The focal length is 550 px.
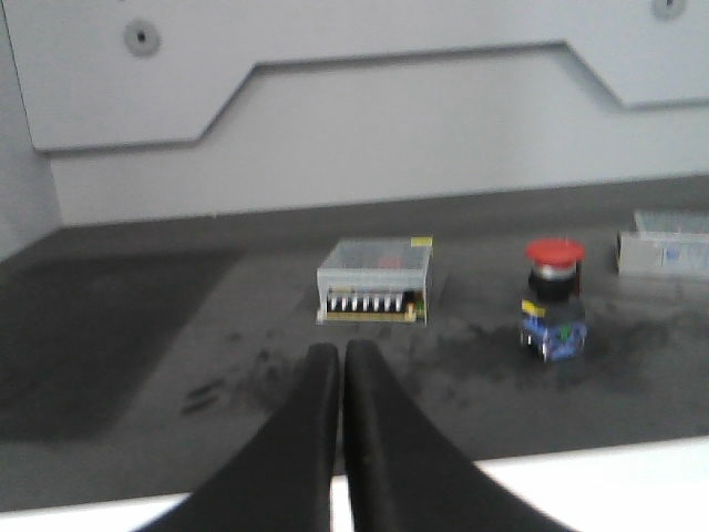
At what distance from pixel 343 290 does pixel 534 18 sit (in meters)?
0.656

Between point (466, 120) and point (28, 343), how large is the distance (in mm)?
746

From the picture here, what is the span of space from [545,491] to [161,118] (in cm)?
82.1

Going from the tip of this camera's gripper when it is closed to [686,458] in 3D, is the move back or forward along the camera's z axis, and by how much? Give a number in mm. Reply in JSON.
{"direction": "forward", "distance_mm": 127}

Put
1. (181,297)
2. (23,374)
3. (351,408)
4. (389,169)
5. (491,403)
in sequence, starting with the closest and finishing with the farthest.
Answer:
1. (351,408)
2. (491,403)
3. (23,374)
4. (181,297)
5. (389,169)

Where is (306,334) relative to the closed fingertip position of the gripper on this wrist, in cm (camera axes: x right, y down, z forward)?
(-3.0, 4.7, 33.8)

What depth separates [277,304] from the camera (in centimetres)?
52.9

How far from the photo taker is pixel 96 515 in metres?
0.237

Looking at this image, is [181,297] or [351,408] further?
[181,297]

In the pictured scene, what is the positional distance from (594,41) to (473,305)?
2.106 feet

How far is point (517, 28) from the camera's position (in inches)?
35.23

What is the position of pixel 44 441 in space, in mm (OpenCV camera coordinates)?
(-181, 121, 336)

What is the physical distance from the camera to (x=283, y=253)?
2.296ft

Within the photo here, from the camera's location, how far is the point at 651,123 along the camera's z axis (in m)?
0.988

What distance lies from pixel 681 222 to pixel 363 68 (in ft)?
1.778

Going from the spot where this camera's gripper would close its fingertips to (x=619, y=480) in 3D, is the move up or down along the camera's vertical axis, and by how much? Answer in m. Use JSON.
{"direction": "down", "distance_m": 0.072}

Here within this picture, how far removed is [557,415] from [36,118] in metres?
0.878

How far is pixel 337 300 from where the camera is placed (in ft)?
1.567

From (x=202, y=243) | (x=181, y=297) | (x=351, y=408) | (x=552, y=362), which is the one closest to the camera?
(x=351, y=408)

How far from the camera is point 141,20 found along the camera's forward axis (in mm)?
848

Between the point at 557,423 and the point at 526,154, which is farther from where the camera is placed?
the point at 526,154

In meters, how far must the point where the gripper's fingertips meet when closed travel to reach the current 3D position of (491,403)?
0.250

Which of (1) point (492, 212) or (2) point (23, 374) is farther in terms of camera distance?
(1) point (492, 212)

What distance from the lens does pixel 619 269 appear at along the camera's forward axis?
541 mm

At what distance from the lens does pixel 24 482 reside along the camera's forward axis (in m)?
0.301

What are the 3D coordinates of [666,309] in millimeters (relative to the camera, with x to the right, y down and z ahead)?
(268, 56, 457)

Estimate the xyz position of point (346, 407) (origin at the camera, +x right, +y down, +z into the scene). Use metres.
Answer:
(0.001, 0.032, 0.107)
